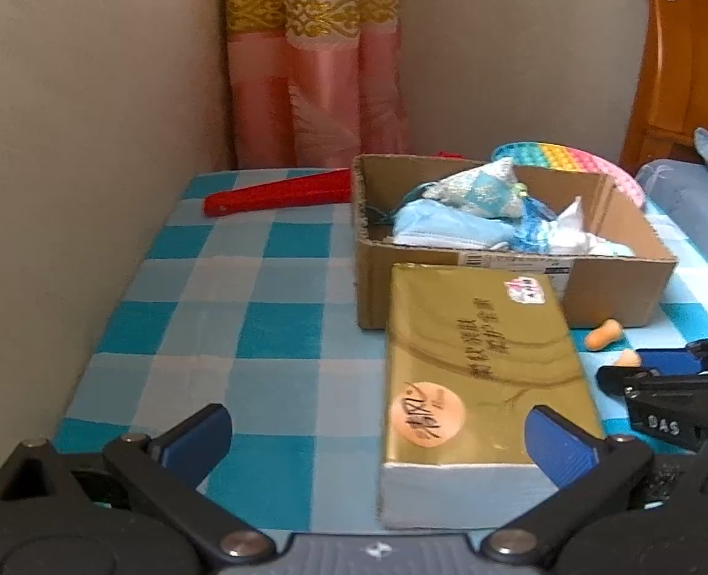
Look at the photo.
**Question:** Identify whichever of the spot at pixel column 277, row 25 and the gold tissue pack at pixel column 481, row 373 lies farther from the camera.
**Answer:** the spot at pixel column 277, row 25

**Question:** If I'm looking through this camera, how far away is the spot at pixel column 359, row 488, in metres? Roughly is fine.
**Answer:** 0.21 metres

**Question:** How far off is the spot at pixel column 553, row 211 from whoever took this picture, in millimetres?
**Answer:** 383 millimetres

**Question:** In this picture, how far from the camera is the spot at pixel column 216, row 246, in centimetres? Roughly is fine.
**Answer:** 39 centimetres

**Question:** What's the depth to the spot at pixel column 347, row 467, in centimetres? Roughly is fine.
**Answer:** 22 centimetres

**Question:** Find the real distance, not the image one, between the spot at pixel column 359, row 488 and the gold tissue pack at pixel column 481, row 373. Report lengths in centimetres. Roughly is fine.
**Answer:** 8 centimetres

